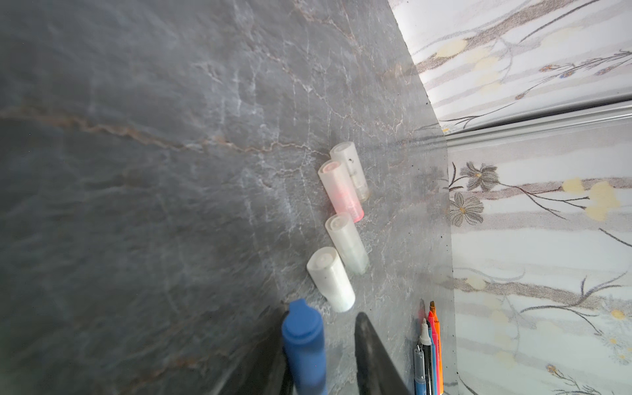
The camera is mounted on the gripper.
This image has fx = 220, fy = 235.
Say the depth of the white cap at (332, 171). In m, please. Around 0.117 m.
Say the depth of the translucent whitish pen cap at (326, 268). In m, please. Around 0.103 m.
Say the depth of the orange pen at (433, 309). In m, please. Around 0.320 m.
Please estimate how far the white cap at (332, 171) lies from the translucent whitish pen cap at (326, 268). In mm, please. Around 46 mm.
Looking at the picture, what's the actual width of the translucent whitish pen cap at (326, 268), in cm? Around 1.6 cm.
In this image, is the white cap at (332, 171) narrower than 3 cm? Yes.
